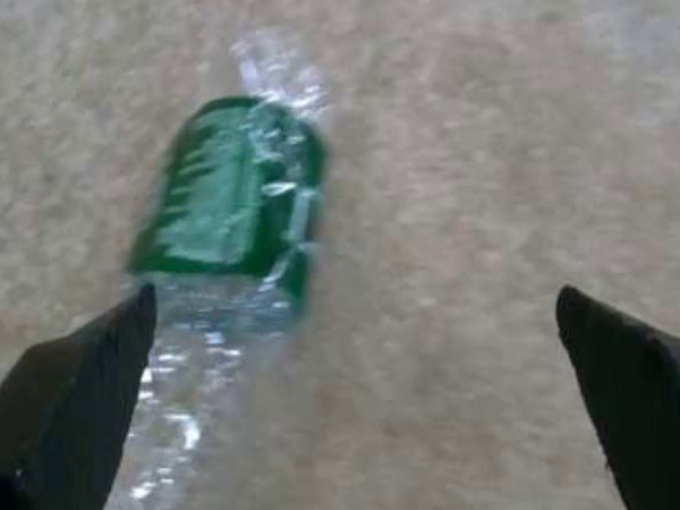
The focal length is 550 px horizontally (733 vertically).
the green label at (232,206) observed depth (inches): 8
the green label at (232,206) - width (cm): 6
